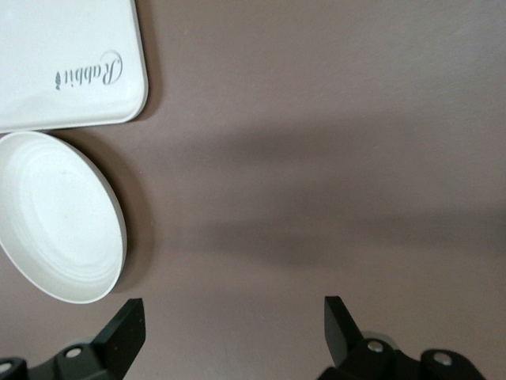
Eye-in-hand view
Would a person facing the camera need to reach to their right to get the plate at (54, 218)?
yes
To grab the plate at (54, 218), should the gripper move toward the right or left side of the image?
left
